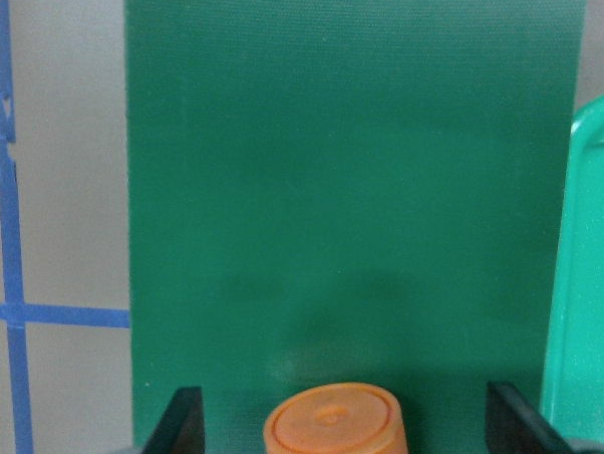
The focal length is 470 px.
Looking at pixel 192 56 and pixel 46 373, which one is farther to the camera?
pixel 46 373

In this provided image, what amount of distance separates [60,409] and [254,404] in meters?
0.14

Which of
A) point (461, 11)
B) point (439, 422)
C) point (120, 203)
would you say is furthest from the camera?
point (120, 203)

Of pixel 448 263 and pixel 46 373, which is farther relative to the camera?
pixel 46 373

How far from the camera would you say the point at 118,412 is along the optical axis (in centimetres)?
25.4

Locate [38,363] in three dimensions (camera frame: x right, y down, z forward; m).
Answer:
(-0.142, 0.073, 0.252)

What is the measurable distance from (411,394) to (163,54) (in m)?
0.15

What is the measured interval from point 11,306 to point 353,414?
194 mm

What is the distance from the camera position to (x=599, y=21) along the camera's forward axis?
21.3cm

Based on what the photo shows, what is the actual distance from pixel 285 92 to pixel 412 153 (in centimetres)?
4.8

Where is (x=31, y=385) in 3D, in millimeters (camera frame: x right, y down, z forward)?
(-147, 86, 254)

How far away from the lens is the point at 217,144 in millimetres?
163

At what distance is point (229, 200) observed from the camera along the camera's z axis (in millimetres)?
166

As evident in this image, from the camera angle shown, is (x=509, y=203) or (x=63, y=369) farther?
(x=63, y=369)

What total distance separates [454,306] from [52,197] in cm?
19.9

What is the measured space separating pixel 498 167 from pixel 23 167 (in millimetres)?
221

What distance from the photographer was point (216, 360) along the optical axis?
0.17 metres

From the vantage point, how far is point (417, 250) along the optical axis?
164 millimetres

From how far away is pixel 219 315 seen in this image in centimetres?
17.2

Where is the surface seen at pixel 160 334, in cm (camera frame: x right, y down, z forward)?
(-5.3, 4.0, 17.4)

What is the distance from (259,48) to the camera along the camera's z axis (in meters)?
0.16

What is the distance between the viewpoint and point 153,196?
0.17m

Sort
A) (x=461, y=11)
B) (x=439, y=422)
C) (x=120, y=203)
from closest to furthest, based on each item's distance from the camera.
(x=461, y=11)
(x=439, y=422)
(x=120, y=203)
